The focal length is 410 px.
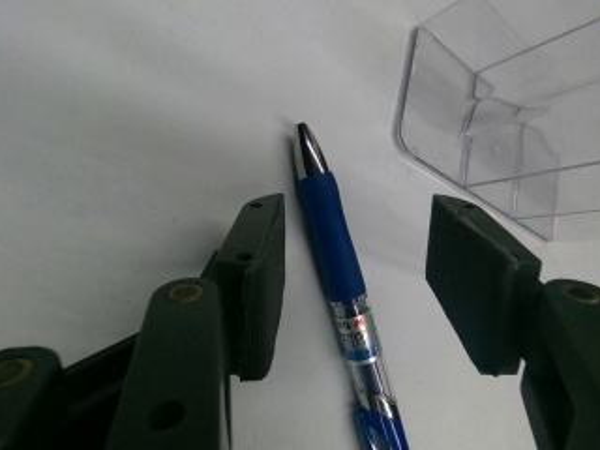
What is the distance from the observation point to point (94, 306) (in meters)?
0.096

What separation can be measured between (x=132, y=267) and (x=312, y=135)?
62mm

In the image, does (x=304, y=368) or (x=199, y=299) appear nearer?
(x=199, y=299)

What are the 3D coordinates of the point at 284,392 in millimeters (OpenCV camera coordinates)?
(-4, 49, 119)

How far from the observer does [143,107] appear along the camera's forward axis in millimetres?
105

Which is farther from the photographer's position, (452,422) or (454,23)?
(454,23)

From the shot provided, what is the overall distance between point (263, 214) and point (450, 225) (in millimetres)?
43

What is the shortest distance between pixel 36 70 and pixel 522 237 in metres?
0.202

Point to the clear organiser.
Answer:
(570, 122)

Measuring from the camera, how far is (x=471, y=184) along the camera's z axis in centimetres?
17.5

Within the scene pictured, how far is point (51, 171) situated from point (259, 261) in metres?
0.056

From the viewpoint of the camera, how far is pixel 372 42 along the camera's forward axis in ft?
0.494

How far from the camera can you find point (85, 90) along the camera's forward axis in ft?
0.324

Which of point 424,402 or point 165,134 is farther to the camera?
point 424,402

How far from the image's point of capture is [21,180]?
0.298ft

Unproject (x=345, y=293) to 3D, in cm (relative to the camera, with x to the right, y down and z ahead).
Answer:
(1.4, 2.1, 12.4)

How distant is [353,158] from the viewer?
0.141 metres

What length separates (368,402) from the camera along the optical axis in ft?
0.418

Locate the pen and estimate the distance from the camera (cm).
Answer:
(330,235), 12.2 cm
